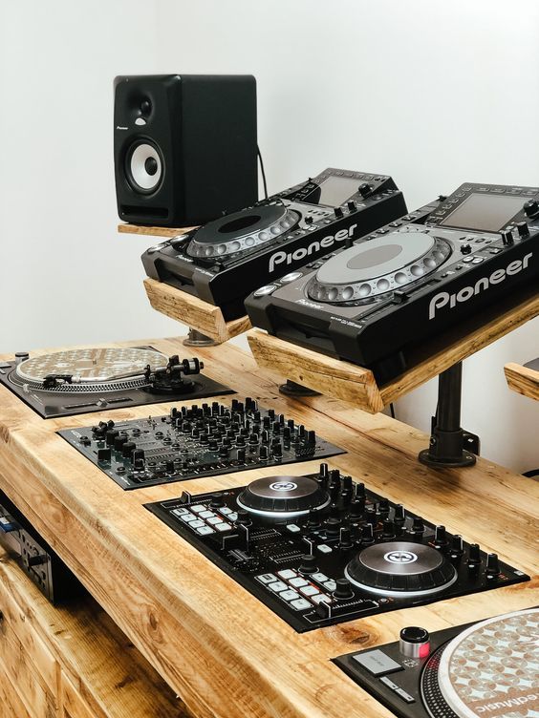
The dj controller seen at [330, 547] sits 2.17 metres from the camera.
Of the black cable seen at [262, 172] and the second pioneer cdj player seen at [274, 237], nearest the camera position is the second pioneer cdj player.
The speaker woofer cone sits 3.11 metres from the camera.
Of the second pioneer cdj player seen at [274, 237] and the turntable platter seen at [90, 365], the bigger one in real life is the second pioneer cdj player.
